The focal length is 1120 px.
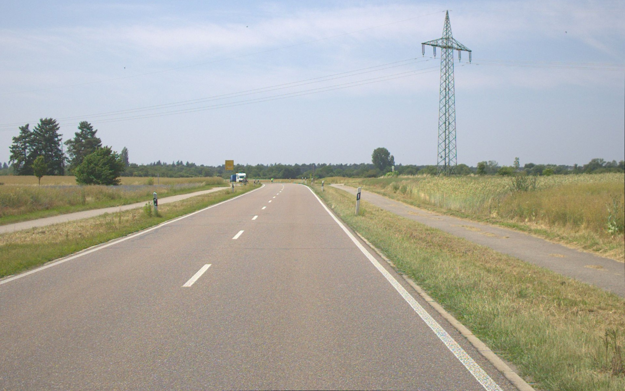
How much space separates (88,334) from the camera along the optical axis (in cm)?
1063

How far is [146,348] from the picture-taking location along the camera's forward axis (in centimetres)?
970

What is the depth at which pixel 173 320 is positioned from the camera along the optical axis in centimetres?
1152

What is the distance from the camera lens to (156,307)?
1265 centimetres

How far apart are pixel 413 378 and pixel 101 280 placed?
8587 millimetres

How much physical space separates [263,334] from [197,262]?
8578 millimetres

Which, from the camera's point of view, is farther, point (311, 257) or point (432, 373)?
point (311, 257)

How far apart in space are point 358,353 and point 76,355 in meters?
2.39

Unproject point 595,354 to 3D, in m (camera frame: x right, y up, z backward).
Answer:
(2.25, -1.27, -8.80)

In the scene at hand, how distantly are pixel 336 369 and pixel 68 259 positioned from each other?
40.3 ft

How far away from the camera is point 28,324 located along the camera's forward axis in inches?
445

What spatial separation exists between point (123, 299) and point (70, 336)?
3253 mm

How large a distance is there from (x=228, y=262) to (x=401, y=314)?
734cm

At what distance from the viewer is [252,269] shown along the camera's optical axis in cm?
1769

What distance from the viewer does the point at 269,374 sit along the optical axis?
8.50 meters

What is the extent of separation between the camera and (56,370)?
866 cm

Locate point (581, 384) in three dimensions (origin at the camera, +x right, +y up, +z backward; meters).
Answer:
(1.91, -1.35, -7.86)

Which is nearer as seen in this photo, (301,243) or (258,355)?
(258,355)

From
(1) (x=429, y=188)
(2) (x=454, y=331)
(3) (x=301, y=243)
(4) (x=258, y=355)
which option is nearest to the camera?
(4) (x=258, y=355)

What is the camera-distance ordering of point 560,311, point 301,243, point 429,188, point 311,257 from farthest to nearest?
1. point 429,188
2. point 301,243
3. point 311,257
4. point 560,311

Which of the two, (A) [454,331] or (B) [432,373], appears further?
(A) [454,331]

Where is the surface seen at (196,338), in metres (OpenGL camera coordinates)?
(-1.06, -1.36, -10.40)

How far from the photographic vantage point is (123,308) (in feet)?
41.3
